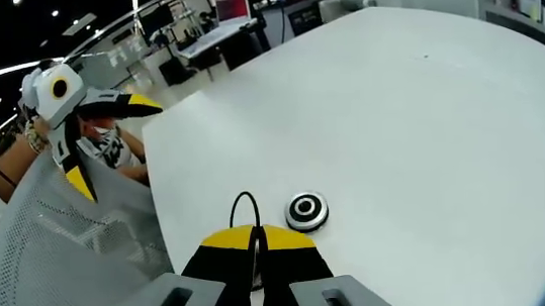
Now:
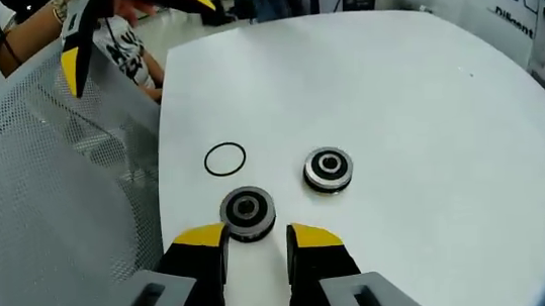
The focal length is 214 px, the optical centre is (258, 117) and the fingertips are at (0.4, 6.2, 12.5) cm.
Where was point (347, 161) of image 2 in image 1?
[320, 199]
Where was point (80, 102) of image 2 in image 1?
[78, 206]
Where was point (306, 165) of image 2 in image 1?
[286, 214]
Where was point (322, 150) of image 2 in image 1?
[296, 197]
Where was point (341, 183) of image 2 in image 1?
[320, 219]
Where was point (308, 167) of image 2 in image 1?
[288, 215]
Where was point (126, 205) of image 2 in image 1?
[145, 279]
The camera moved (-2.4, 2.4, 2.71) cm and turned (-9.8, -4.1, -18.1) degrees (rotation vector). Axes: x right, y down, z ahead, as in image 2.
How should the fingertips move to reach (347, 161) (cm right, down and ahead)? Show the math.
Match in image 1: (320, 199)
Lens distortion: too large to triangulate
Estimated depth ≈ 16.4 cm
Right of the camera ≈ 7.3 cm
Down from the camera ≈ 3.6 cm
From the fingertips = (right, down, depth) - fingertips = (7.3, 3.6, 16.4) - (0.4, 6.2, 12.5) = (6.9, -2.6, 3.9) cm
Between the fingers? no
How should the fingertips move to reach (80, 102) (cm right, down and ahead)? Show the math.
Match in image 1: (78, 206)
Lens distortion: too large to triangulate
Estimated depth ≈ 17.5 cm
Right of the camera ≈ -19.6 cm
Down from the camera ≈ -1.7 cm
From the fingertips = (right, down, depth) - fingertips = (-19.6, -1.7, 17.5) - (0.4, 6.2, 12.5) = (-20.0, -7.9, 5.0) cm
Between the fingers? no
